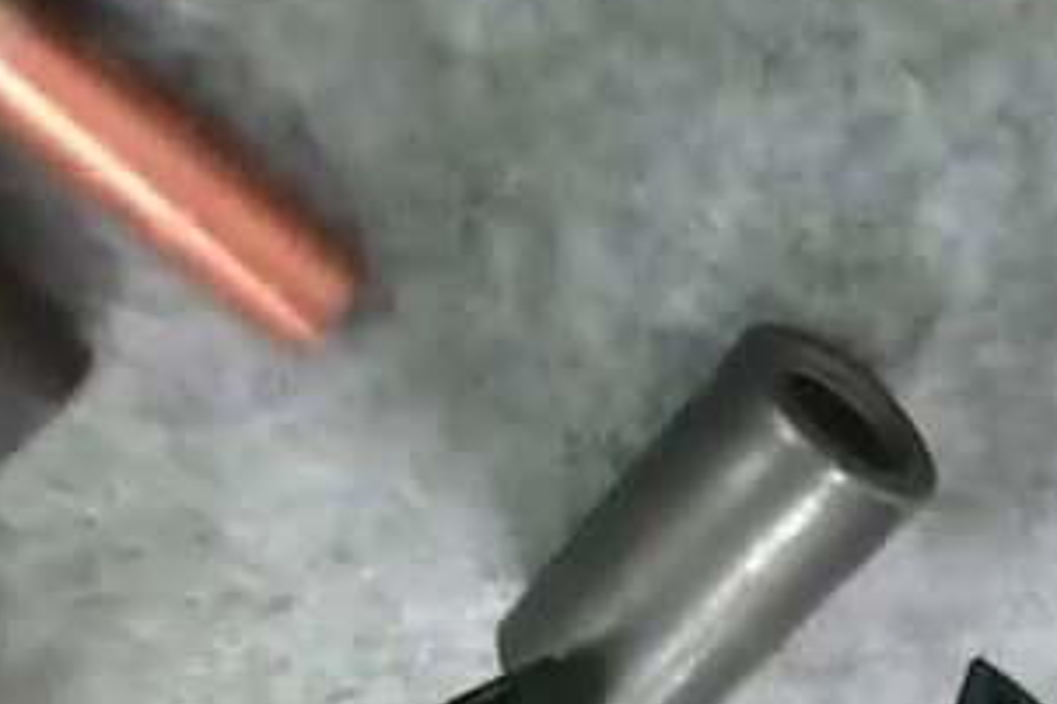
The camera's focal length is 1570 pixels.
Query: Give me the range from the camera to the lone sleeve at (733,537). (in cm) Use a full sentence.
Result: The camera sees the lone sleeve at (733,537) at a depth of 11.2 cm.
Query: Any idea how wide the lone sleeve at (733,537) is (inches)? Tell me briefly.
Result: The lone sleeve at (733,537) measures 0.7 in across.
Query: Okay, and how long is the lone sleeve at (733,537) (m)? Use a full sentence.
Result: In the real world, the longest dimension of the lone sleeve at (733,537) is about 0.030 m.
